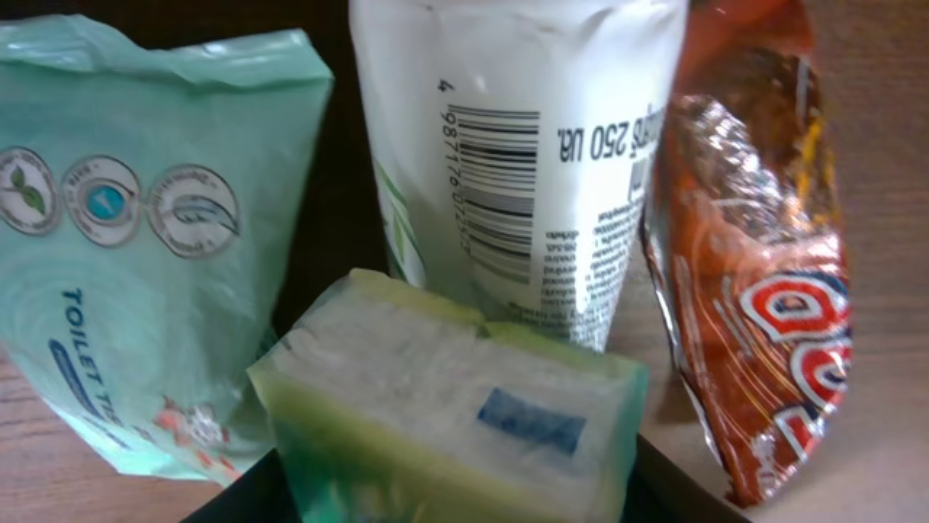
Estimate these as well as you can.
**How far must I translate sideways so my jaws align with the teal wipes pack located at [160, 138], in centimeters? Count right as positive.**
-4.8

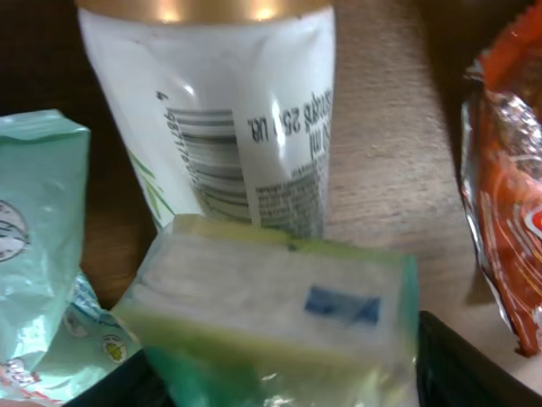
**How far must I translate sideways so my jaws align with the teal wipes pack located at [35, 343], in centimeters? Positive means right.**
-7.0

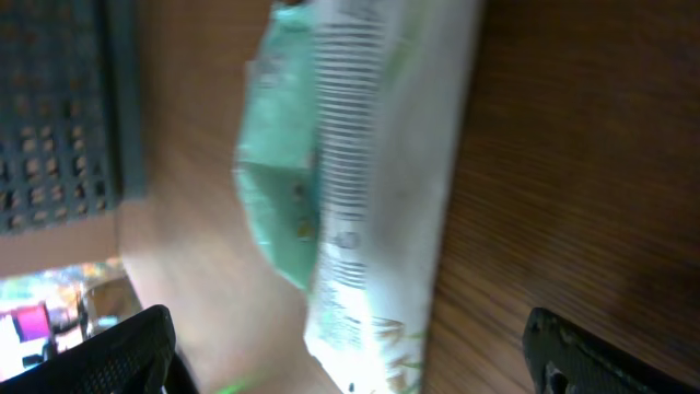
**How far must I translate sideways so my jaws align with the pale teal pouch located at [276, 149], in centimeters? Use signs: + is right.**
-3.0

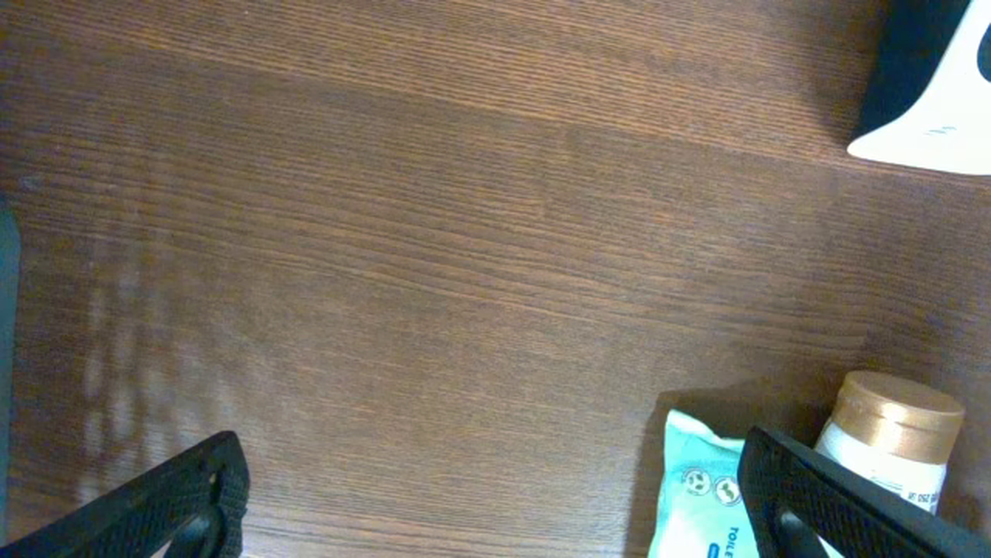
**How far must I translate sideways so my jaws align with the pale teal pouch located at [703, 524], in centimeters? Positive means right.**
11.1

